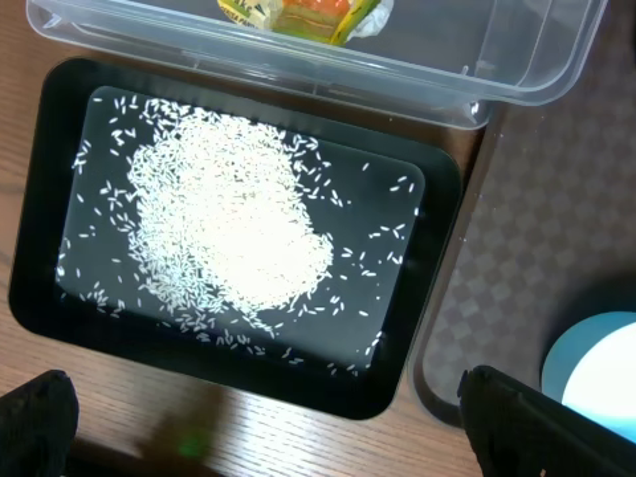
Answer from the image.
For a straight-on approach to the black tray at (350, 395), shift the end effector 2.5 inches to the right and 6.7 inches down.
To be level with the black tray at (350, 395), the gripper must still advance 6.4 inches.
